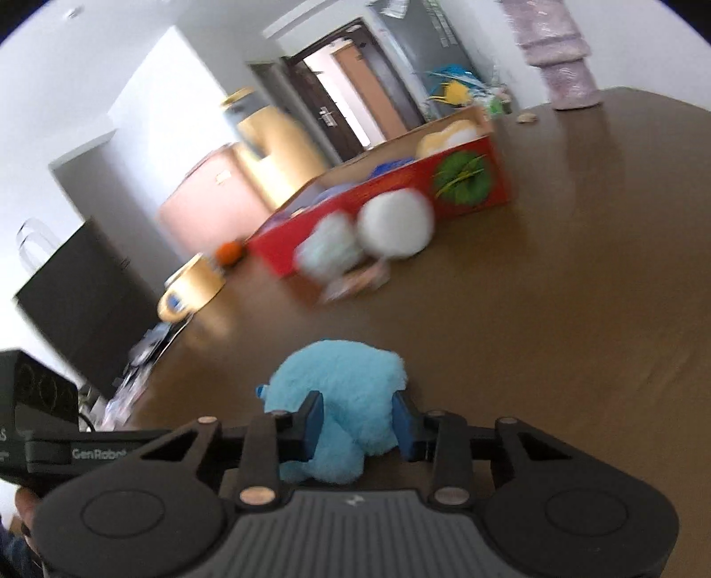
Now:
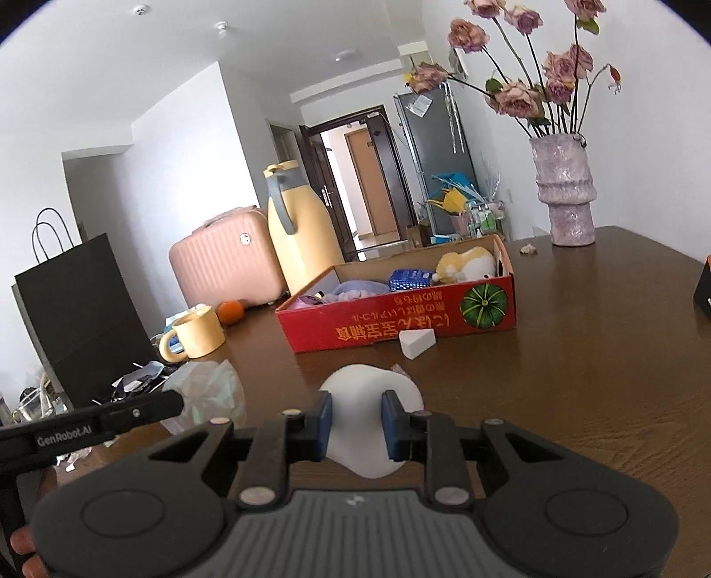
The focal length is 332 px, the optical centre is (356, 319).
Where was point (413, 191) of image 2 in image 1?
[414, 93]
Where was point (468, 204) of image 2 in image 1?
[470, 93]
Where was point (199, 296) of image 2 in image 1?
[197, 246]
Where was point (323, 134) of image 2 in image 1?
[307, 60]
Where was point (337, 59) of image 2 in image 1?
out of view
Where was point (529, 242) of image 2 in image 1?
[528, 111]
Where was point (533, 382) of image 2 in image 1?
[534, 263]
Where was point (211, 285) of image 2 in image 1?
[204, 232]
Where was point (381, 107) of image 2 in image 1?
[359, 19]
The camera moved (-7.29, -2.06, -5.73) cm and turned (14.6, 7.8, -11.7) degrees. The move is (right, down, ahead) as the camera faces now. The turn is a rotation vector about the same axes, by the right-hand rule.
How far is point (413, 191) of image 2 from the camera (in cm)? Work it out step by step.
Match in image 1: (414, 93)
Lens distortion: too large to triangulate
Depth ≈ 454.9 cm
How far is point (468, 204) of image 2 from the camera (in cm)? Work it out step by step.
Match in image 1: (470, 93)
Lens distortion: too large to triangulate
Depth ≈ 232.9 cm
